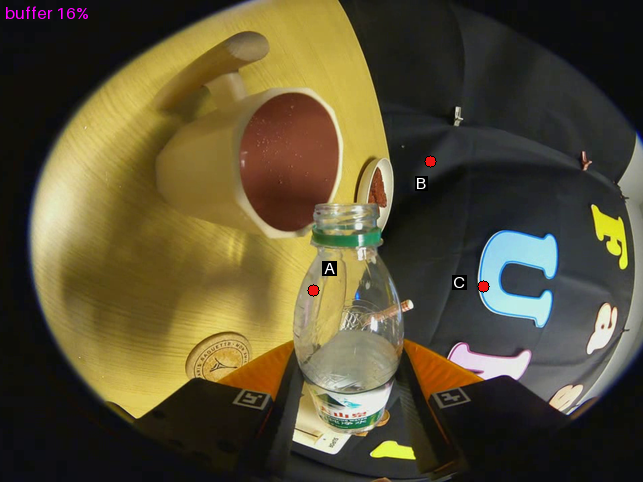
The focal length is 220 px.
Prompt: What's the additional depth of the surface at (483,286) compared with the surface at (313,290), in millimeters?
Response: 363

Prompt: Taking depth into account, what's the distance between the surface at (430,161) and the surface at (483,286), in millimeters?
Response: 555

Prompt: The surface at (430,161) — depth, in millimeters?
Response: 714

